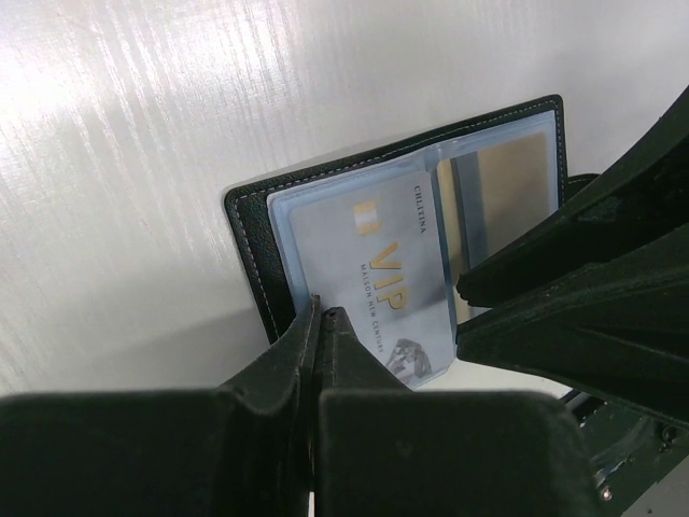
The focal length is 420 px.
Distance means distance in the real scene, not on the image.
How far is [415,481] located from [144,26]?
0.430 feet

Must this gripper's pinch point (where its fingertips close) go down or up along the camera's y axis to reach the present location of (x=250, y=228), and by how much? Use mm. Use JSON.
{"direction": "up", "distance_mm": 30}

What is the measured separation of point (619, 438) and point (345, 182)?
302 millimetres

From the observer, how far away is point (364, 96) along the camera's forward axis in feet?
0.488

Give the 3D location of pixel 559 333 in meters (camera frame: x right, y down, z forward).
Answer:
(0.062, 0.020, 0.123)

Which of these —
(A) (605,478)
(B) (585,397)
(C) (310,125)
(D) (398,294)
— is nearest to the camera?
(C) (310,125)

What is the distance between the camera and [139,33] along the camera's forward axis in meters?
0.114

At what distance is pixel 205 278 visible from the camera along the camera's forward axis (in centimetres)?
13.8

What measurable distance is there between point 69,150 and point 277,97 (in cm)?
6.1

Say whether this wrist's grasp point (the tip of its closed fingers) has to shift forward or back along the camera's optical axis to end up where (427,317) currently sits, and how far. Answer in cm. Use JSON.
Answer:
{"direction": "forward", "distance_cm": 2.3}

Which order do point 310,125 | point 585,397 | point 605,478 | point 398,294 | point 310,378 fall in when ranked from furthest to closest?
point 605,478 > point 585,397 > point 398,294 > point 310,125 > point 310,378

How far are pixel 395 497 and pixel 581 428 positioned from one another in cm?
30.8

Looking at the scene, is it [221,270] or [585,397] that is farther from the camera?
[585,397]

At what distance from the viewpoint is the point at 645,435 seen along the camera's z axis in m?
0.321

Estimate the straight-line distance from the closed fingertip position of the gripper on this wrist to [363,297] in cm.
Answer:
1.5

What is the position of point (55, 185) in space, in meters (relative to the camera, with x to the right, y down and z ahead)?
(-0.079, -0.021, 0.113)

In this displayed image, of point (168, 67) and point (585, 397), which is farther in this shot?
point (585, 397)

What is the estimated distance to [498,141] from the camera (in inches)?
6.85

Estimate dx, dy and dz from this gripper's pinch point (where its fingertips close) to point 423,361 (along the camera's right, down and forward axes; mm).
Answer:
(38, 22, 27)

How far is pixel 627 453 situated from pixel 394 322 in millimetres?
273

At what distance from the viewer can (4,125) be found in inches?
4.15

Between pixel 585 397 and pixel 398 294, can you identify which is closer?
pixel 398 294

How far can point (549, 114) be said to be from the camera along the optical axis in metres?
0.187

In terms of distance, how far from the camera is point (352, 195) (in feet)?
0.484

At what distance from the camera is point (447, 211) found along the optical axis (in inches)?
6.52

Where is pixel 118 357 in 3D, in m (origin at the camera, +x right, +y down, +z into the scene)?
(-0.072, 0.029, 0.131)
